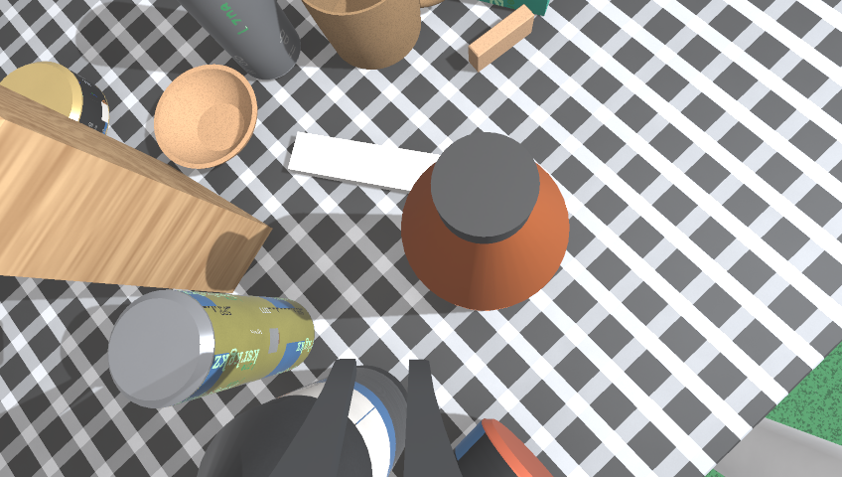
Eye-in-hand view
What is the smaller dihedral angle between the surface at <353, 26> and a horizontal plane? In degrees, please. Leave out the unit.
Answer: 88
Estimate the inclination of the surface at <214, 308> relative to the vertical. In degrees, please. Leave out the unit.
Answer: 0
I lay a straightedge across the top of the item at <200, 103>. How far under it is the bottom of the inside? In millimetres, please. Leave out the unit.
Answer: 22
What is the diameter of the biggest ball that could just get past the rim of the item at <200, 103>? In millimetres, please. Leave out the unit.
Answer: 77
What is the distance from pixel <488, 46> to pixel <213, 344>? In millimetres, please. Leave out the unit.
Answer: 265
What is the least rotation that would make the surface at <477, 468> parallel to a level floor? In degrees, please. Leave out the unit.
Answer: 45
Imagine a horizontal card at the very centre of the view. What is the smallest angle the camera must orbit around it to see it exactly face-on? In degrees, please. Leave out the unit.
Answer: 12
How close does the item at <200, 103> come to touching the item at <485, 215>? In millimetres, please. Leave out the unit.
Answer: 161
